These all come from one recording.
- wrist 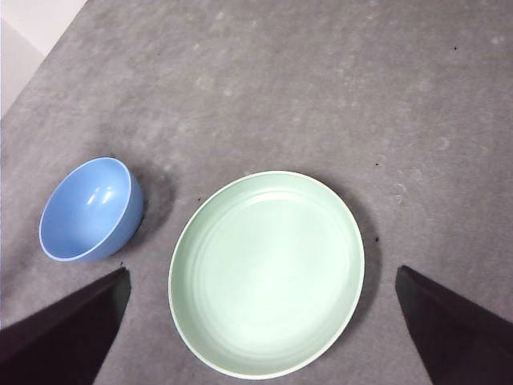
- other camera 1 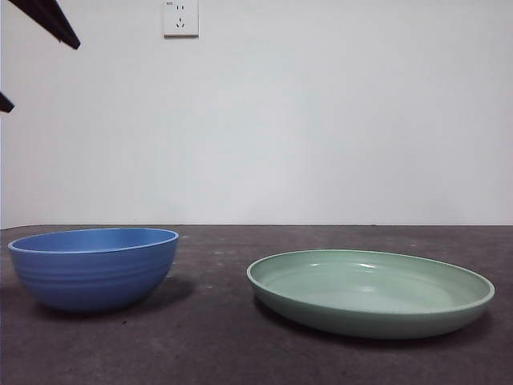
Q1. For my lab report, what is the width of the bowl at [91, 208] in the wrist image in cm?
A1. ~13.0 cm.

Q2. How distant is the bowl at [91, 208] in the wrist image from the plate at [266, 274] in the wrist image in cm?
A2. ~27.3 cm.

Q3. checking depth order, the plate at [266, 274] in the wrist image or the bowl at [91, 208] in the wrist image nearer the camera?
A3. The plate.

